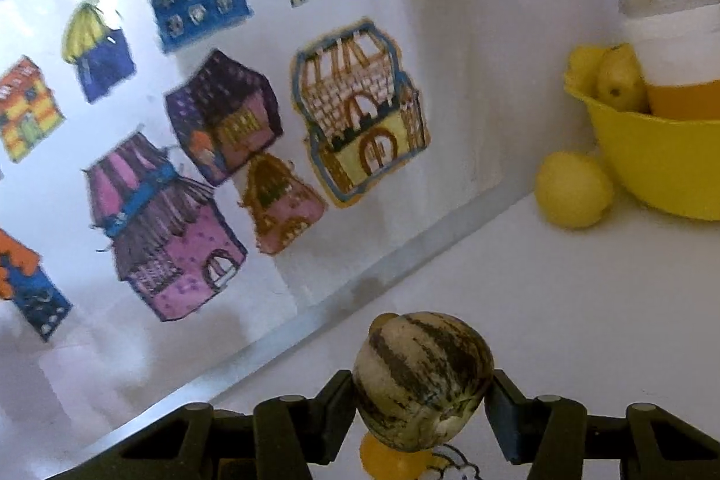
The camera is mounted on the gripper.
Operator: Regardless of distance from the camera, which is larger, the yellow-green fruit at (x=575, y=189) or the striped fruit at (x=423, y=369)? Answer in JSON.
Robot: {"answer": "yellow-green fruit"}
Operator: Look at the striped fruit at (x=423, y=369): is the yellow-green fruit at (x=575, y=189) to its left or its right in the photo? Answer in JSON.
Robot: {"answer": "right"}
Operator: The yellow-green fruit at (x=575, y=189) is the target. Which way does the yellow bowl at (x=710, y=170) have to move in the image to reach it, right or left? Answer in JSON.
Robot: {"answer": "left"}
Operator: To be at the striped fruit at (x=423, y=369), must the yellow-green fruit at (x=575, y=189) go farther from the camera or closer to it? Answer in JSON.
Robot: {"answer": "closer"}
